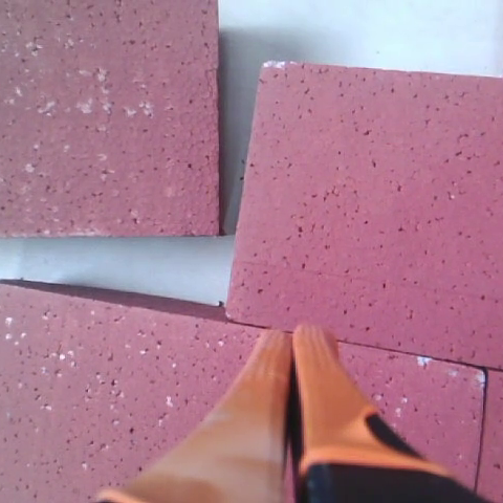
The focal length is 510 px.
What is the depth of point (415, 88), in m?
0.222
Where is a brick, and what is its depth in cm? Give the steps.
Pixel: (441, 217)
Edge pixels: (429, 355), (468, 76)
Apparent size = √((468 − 429)² + (355 − 76)²) = 282 px
Real size ≈ 11.8 cm
Depth = focal length × real size / apparent size = 510 × 11.8 / 282 = 21.3 cm
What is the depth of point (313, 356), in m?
0.099
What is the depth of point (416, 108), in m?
0.221
